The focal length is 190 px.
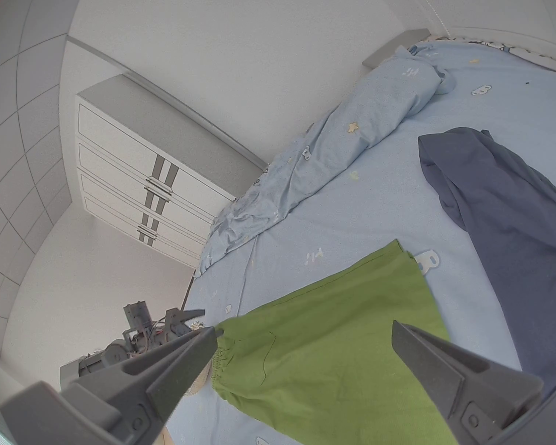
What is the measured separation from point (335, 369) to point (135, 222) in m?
2.35

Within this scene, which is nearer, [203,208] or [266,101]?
[266,101]

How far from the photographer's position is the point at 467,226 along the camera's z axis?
0.17 meters

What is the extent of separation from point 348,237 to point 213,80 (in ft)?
5.09

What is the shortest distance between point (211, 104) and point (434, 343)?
1.78 m

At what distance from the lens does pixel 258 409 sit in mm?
254

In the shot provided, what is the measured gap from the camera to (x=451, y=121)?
26.3cm

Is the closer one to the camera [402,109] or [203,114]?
[402,109]

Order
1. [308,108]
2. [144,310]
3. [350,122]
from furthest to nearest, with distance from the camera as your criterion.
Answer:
[308,108], [350,122], [144,310]

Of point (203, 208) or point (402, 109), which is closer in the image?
point (402, 109)

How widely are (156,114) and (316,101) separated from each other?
1.22 m

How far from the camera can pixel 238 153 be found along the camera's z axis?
5.457ft

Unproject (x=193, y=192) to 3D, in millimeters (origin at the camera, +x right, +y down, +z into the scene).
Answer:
(-660, -234, 1432)

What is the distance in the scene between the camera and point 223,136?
156.9cm

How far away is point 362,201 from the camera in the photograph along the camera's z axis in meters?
0.38

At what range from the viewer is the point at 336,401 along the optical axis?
7.24 inches

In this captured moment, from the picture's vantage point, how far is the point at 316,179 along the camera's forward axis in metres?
0.54

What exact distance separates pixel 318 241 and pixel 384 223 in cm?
16.2

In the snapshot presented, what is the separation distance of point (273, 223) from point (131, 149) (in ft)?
4.28

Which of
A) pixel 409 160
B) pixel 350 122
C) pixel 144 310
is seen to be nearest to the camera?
pixel 409 160

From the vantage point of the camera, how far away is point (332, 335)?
0.829ft

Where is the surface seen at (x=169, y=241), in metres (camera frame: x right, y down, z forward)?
(-1.257, 0.199, 2.048)

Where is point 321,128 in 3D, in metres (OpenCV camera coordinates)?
(0.143, -0.326, 0.611)
